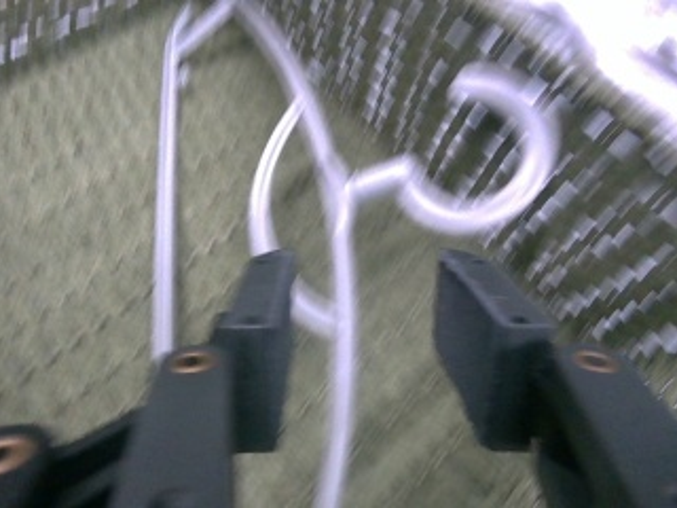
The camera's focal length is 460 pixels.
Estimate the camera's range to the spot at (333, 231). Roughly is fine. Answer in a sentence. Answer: In this image, the depth of the spot at (333, 231) is roughly 25 cm.
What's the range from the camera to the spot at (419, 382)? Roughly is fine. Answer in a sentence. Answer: The image puts the spot at (419, 382) at a depth of 23 cm.
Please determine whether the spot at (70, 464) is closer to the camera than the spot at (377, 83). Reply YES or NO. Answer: YES.
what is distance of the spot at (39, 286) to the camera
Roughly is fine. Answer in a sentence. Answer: The spot at (39, 286) is at a depth of 23 cm.
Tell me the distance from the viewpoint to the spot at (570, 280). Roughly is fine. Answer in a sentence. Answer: From the viewpoint of this photo, the spot at (570, 280) is 22 cm away.
